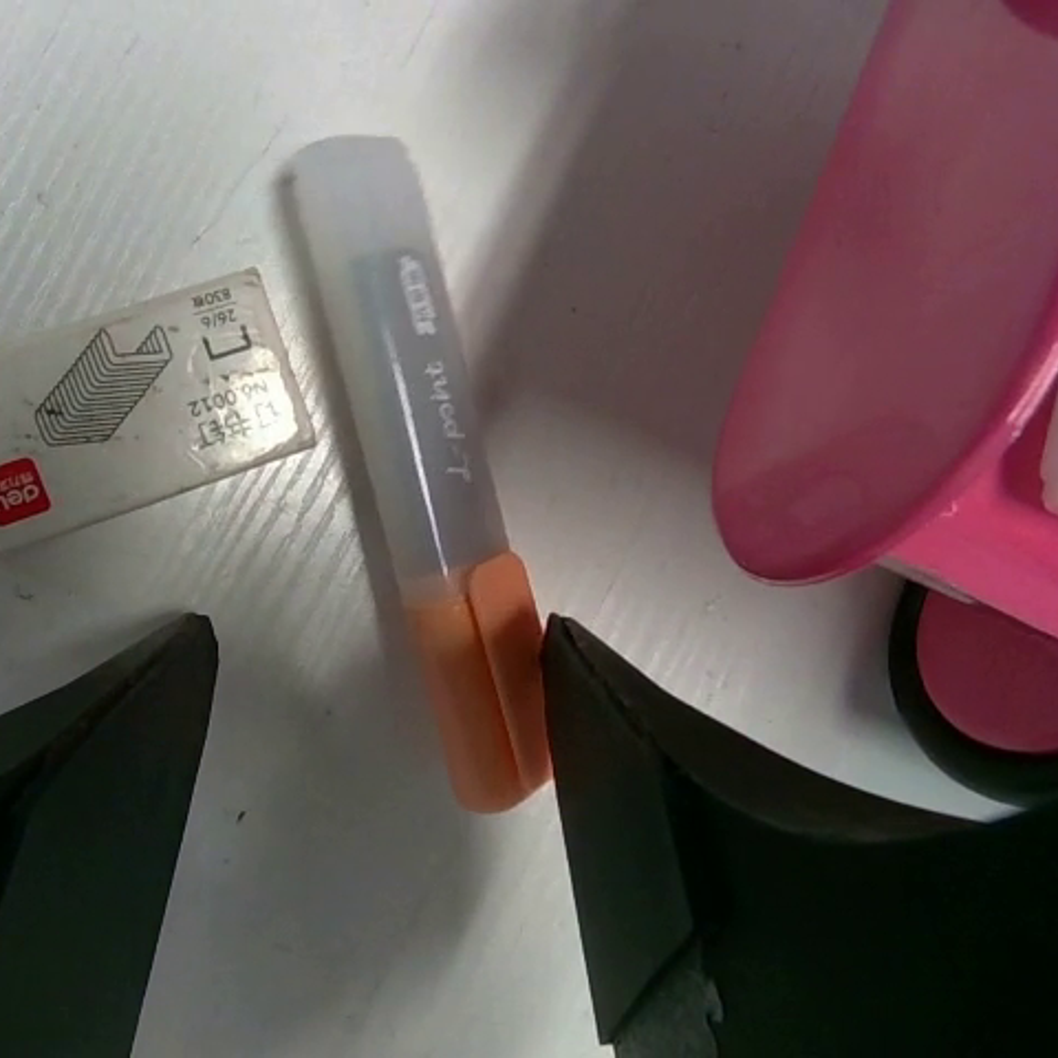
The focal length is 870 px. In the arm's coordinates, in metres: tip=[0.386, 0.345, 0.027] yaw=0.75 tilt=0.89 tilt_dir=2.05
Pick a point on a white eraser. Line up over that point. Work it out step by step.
White eraser: at (111, 413)
Going straight down, the gripper lands at: (361, 630)
Error right in the image ≈ -0.044 m
Error up in the image ≈ 0.037 m
Image right, in the arm's axes = (cos(yaw), sin(yaw)) = (cos(0.75), sin(0.75)) = (0.732, 0.682)
Image up, in the arm's axes = (-sin(yaw), cos(yaw)) = (-0.682, 0.732)
Move = error right × image right + error up × image up = -0.044 × (0.732, 0.682) + 0.037 × (-0.682, 0.732) = (-0.057, -0.003) m
Target = tip + move = (0.386, 0.345) + (-0.057, -0.003) = (0.329, 0.342) m
Distance to move = √((-0.057)² + (-0.003)²) = 0.057 m
Lined up to begin with (within 0.02 m)? 0.057 ≥ 0.02, so no
